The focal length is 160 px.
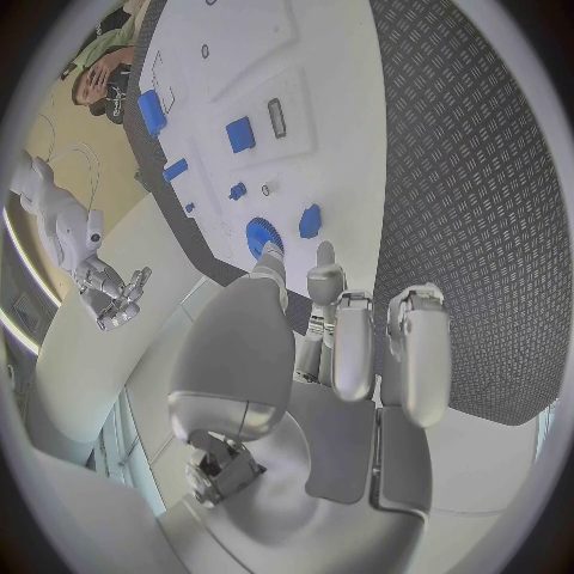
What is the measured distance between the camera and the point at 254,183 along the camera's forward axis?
16.8 cm

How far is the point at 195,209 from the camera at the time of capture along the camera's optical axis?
270mm

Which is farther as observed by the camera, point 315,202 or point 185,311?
point 185,311

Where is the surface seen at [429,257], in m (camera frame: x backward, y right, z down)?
(-0.105, 0.116, -0.020)

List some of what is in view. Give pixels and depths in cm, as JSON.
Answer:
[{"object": "blue gear", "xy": [260, 234], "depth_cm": 20.1}]

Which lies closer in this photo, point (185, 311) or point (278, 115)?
point (278, 115)

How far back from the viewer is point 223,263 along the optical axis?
0.395m

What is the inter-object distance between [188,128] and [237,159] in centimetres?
10.9

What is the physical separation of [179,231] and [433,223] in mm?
634

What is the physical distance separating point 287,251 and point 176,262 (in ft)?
4.987

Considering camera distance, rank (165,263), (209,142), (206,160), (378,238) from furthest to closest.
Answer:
1. (165,263)
2. (206,160)
3. (209,142)
4. (378,238)

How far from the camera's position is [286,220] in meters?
0.177

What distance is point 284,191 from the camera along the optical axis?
0.501 feet

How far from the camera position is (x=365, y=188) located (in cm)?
10.5

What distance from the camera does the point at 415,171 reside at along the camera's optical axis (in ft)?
0.262

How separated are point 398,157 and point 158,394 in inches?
69.45

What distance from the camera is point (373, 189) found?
0.102 meters

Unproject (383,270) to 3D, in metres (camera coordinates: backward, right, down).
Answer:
(-0.146, 0.092, -0.013)
